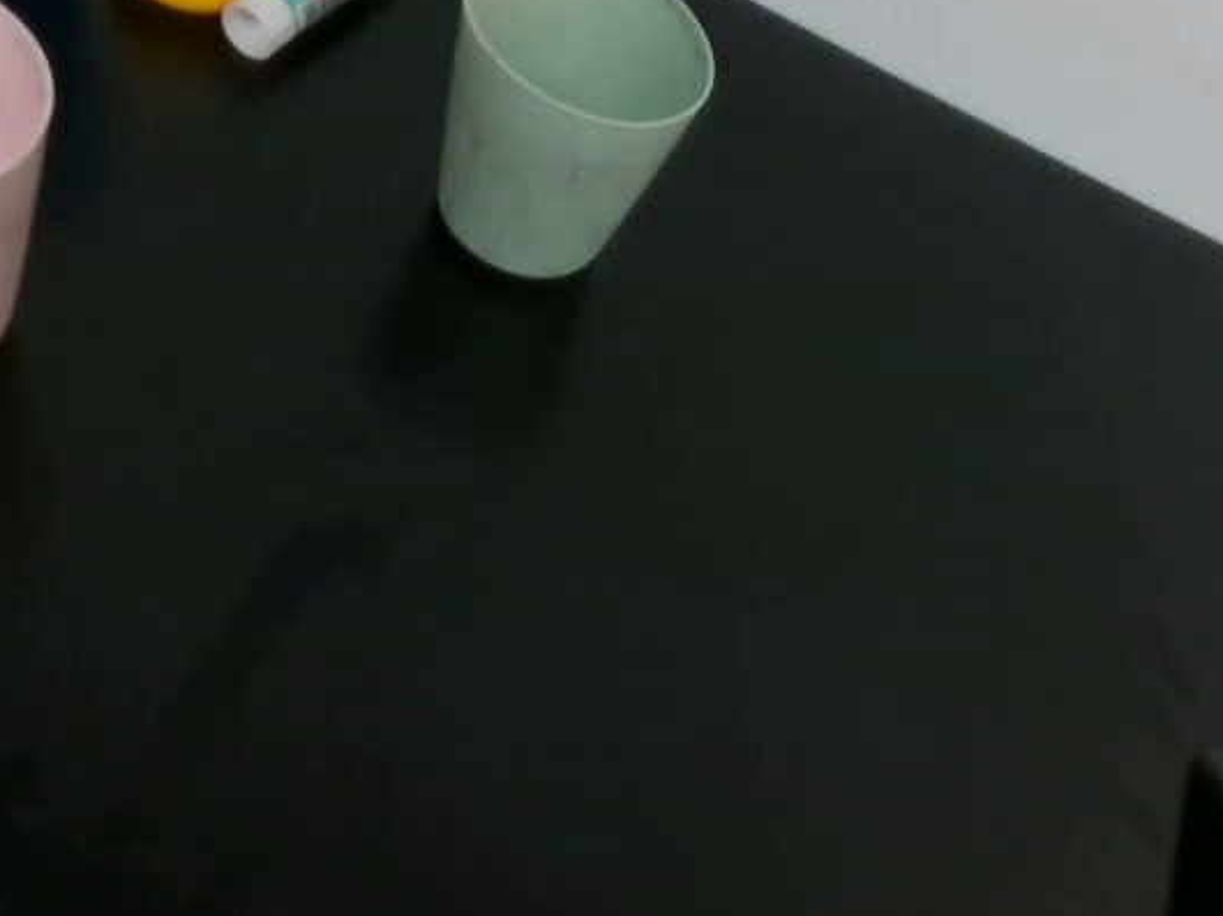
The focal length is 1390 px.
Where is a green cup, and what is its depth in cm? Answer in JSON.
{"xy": [566, 114], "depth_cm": 45.7}
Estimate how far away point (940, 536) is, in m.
0.55
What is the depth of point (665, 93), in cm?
52.0
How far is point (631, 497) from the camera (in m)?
0.50
